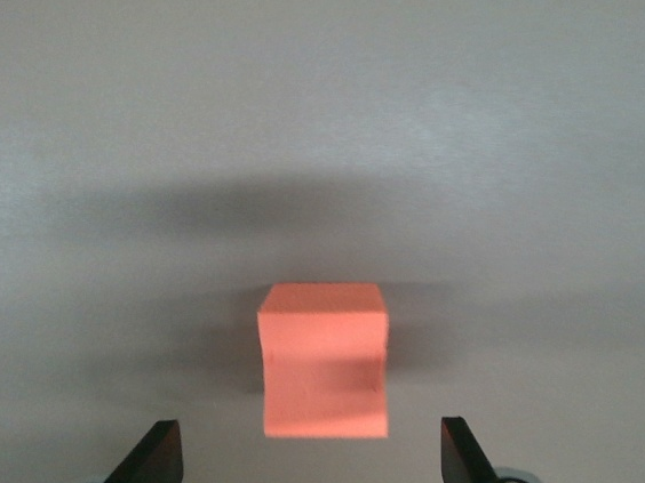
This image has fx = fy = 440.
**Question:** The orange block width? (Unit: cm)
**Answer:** roughly 5.7 cm

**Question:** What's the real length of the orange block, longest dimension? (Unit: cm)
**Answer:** roughly 8.1 cm

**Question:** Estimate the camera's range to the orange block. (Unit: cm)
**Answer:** roughly 20.4 cm

